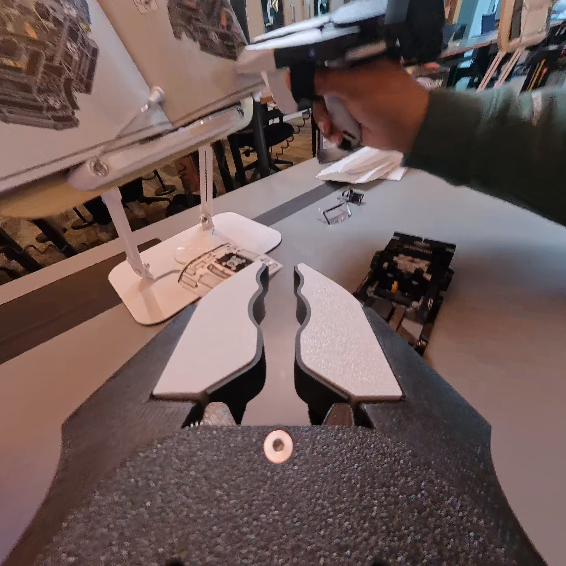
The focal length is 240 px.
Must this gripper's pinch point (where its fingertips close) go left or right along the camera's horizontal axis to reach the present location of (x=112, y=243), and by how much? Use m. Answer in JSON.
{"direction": "left", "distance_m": 0.306}

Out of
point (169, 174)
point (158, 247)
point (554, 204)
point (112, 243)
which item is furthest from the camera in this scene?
point (169, 174)

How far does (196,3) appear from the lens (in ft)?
0.668

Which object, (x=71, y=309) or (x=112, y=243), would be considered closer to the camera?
(x=71, y=309)

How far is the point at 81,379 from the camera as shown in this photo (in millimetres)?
229

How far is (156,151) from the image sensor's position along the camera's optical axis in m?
0.204

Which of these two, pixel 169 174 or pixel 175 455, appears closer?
pixel 175 455

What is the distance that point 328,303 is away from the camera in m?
0.095

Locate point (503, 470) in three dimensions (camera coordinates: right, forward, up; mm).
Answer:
(134, 144, -114)

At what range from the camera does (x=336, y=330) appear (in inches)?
3.28

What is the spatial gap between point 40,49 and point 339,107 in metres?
0.235

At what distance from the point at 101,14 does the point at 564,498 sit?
1.403ft

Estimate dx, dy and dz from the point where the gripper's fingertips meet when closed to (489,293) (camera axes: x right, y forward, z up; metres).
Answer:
(0.210, 0.096, -0.020)

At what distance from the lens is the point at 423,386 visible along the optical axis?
2.58 inches

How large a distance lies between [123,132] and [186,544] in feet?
0.777

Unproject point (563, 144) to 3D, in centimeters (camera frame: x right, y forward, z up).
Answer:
(22.6, 19.1, 11.1)

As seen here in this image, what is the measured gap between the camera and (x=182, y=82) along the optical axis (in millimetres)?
211

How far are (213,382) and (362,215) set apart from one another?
376mm

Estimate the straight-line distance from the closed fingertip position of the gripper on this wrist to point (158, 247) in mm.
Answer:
320

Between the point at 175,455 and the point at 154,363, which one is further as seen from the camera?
the point at 154,363

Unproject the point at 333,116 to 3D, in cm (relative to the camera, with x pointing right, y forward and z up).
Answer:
(5.5, 25.9, 18.2)

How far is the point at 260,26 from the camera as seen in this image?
380.7cm

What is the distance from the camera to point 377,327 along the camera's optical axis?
0.279 feet

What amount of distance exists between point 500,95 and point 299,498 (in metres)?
0.315

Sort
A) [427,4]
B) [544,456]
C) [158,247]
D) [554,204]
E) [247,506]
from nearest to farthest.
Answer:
1. [247,506]
2. [544,456]
3. [427,4]
4. [554,204]
5. [158,247]

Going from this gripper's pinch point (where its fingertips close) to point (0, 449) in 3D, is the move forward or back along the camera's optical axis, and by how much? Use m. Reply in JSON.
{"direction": "forward", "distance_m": 0.048}

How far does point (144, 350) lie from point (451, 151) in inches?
11.35
